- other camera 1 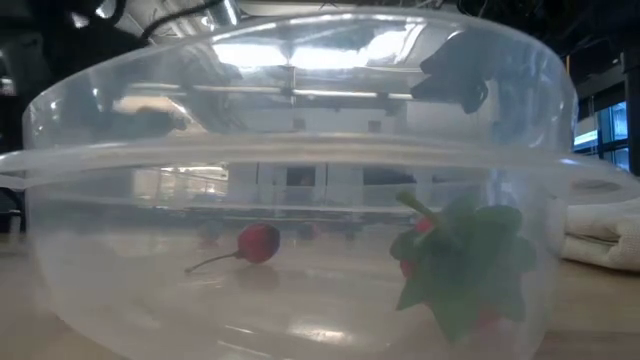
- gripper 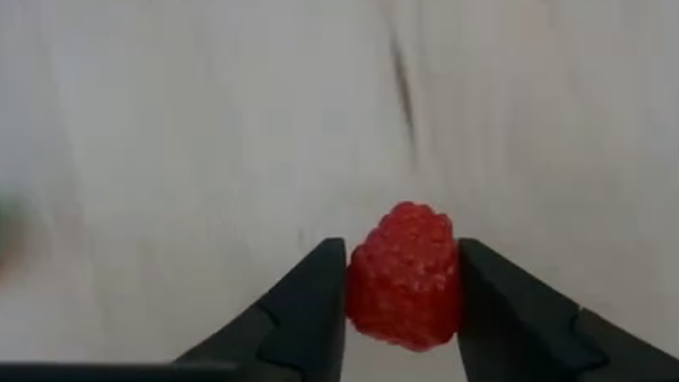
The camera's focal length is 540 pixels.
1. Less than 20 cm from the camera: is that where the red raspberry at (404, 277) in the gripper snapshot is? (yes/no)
Yes
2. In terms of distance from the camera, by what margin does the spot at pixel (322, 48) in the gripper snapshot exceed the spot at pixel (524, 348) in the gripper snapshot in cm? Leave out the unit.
7.4
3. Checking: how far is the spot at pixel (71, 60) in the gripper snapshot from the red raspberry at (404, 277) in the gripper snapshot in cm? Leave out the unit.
12.4
